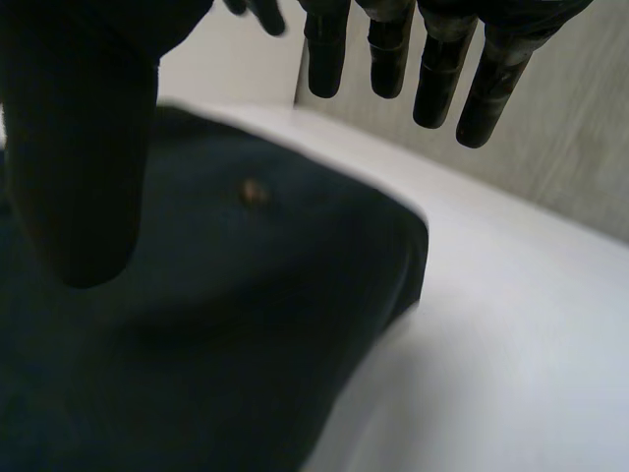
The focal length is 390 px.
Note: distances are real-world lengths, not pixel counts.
Distance (point (586,355), point (552,389)) - 6.2 centimetres
point (552,389) range from camera - 27.2 centimetres
z offset point (355,100) from point (581,301) - 42.8 centimetres
depth of point (439,266) - 39.5 centimetres
sensor-to-point (599,325) distance - 34.5 centimetres
point (259,70) depth value - 81.9 centimetres
